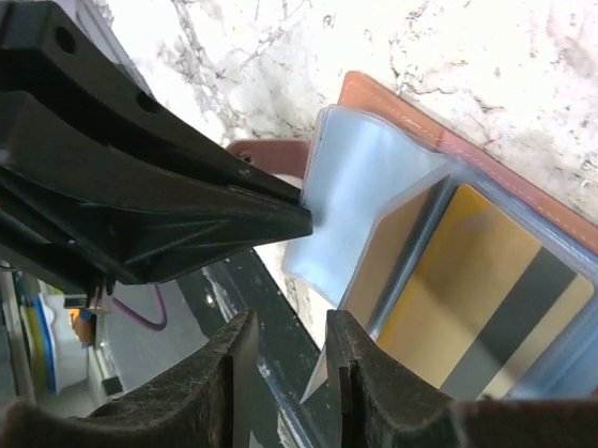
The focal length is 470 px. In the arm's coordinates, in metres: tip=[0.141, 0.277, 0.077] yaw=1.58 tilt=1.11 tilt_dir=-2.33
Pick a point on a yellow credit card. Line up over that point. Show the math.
Yellow credit card: at (489, 289)
Where the gripper would land: (408, 290)
Gap right in the picture ≈ 0.033 m
Gap up in the picture ≈ 0.008 m
Picture right, in the arm's axes = (cos(yaw), sin(yaw)) = (cos(1.58), sin(1.58)) = (-0.009, 1.000)
Picture up, in the arm's axes = (-sin(yaw), cos(yaw)) = (-1.000, -0.009)
Move = gap right × picture right + gap up × picture up = 0.033 × (-0.009, 1.000) + 0.008 × (-1.000, -0.009) = (-0.008, 0.033) m
Goal = tip + move = (0.141, 0.277) + (-0.008, 0.033) = (0.133, 0.310) m
Distance to move = √((-0.008)² + 0.033²) = 0.034 m
Lined up before the move (within 0.02 m)? 0.034 ≥ 0.02, so no
